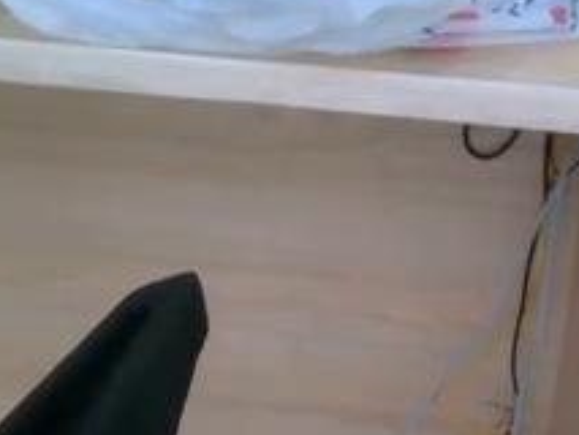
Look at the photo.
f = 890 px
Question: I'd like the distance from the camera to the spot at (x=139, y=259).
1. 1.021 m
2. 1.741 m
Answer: 1.

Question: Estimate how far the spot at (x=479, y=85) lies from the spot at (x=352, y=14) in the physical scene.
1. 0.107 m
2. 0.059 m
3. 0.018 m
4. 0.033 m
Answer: 2.

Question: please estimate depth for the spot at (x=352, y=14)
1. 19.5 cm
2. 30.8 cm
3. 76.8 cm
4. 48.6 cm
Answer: 2.

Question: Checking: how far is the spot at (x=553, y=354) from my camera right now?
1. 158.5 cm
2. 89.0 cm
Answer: 2.

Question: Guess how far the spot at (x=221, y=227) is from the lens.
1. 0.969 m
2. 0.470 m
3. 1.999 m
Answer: 1.

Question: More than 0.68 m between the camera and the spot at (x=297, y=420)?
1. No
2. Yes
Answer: 2.

